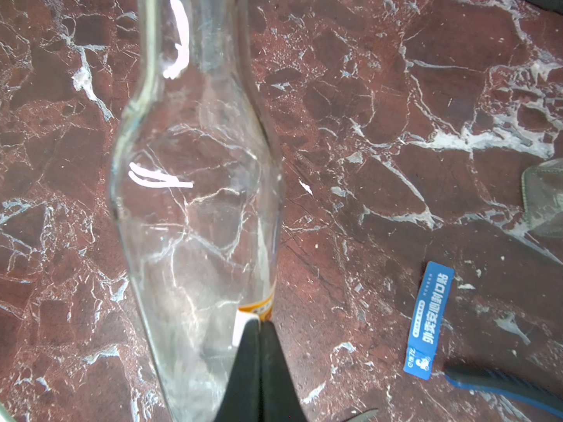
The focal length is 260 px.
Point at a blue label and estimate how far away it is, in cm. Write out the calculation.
Pixel: (433, 294)
Opposite edges: (412, 316), (440, 323)
Span in the image = √((440 - 412)² + (323 - 316)²) = 29 px
Actual span ≈ 2.1 cm
Distance = focal length · actual span / span in the image = 260 · 2.1 / 29 = 18.8 cm
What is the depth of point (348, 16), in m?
0.254
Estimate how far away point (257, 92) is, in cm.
24.9
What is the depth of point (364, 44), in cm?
24.7
